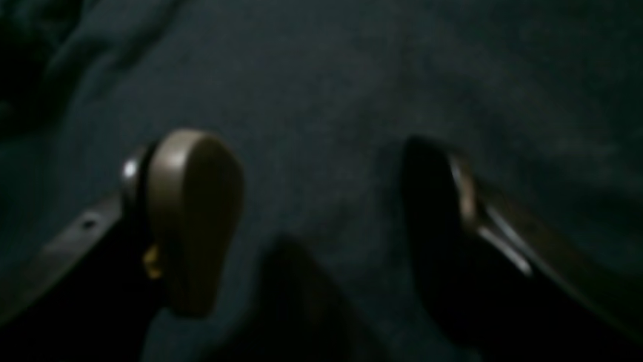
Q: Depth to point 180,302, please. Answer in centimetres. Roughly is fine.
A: 9 centimetres.
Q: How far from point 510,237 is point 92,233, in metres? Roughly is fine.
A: 0.07 metres.
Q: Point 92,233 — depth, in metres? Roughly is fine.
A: 0.07 metres.
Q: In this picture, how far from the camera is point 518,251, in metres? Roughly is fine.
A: 0.07 metres.
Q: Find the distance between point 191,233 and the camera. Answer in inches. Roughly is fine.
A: 3 inches.
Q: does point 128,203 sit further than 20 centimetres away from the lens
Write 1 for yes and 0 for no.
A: 0
